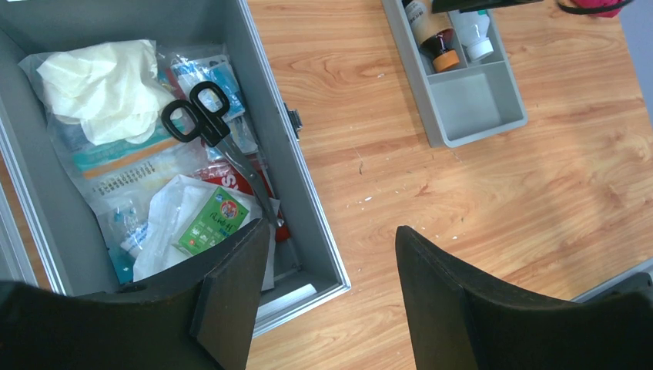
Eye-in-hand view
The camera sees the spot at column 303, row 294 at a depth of 22.8 cm.
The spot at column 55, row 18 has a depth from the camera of 22.0 cm.
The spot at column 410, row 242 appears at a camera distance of 12.0 cm.
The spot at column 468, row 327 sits 6.9 cm from the camera.
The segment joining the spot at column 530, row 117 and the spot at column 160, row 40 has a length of 48.2 cm.
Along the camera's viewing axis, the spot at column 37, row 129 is 21.8 cm out.
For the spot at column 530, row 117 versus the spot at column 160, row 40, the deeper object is the spot at column 530, row 117.
